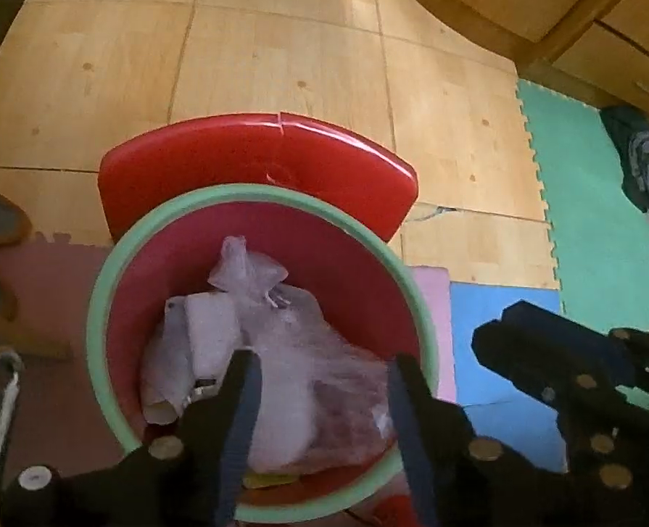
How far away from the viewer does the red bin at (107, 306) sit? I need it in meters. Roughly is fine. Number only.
0.27
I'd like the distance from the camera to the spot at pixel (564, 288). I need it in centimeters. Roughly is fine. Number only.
101
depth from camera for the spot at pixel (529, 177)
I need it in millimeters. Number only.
1082
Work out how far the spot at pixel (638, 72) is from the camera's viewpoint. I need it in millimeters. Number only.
1048
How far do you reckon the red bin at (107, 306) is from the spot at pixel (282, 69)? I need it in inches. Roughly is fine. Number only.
33
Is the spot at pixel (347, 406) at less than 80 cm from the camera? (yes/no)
yes
